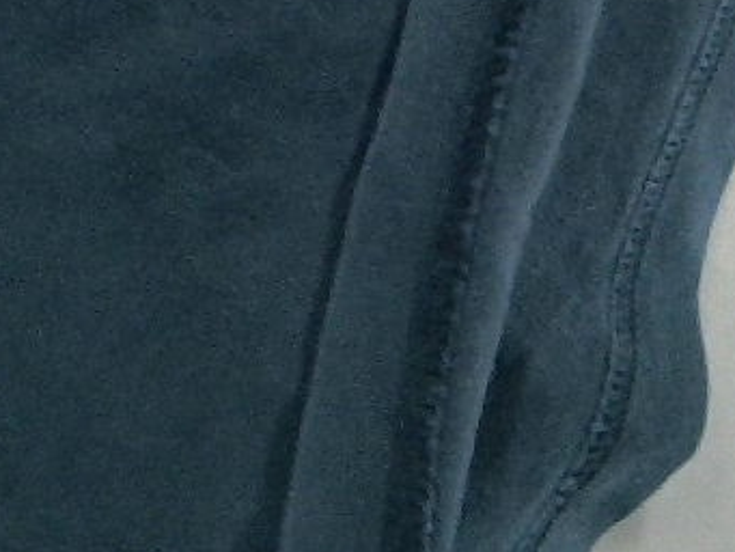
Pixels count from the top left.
the spot at pixel (632, 201) depth value ... 0.17 m
the spot at pixel (632, 201) ↔ the spot at pixel (5, 29) distance ... 0.10 m
the spot at pixel (151, 182) depth ... 0.15 m
the spot at pixel (5, 29) distance from lens ... 0.14 m
the spot at pixel (337, 35) z distance from camera ... 0.15 m
the spot at pixel (412, 141) distance from viewpoint ... 0.15 m
the spot at pixel (317, 415) camera range ... 0.15 m
the spot at pixel (223, 533) distance to camera ... 0.16 m
